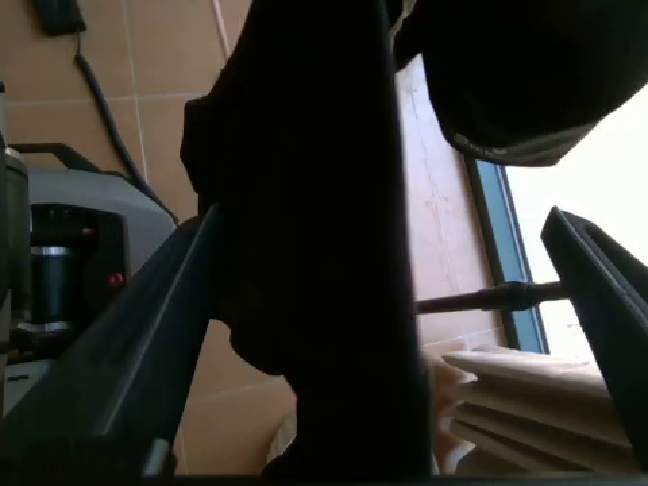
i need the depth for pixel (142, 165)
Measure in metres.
1.173 metres

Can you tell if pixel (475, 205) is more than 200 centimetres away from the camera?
Nope

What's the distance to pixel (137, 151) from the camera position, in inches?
46.4 inches

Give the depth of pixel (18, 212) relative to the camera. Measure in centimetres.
43.9 centimetres

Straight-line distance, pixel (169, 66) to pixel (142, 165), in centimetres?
29.5 centimetres

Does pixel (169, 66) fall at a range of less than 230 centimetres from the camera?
Yep

